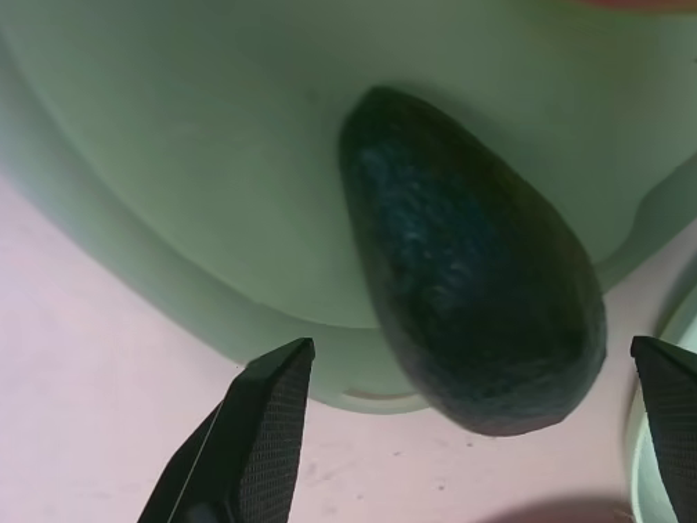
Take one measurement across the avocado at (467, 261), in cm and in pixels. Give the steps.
Actual size ≈ 9.9 cm
Edge pixels: (373, 87), (554, 423)
Size in the image = √((554 - 373)² + (423 - 87)²) = 382 px
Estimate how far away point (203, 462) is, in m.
0.082
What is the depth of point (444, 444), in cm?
19.9
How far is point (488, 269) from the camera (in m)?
0.113
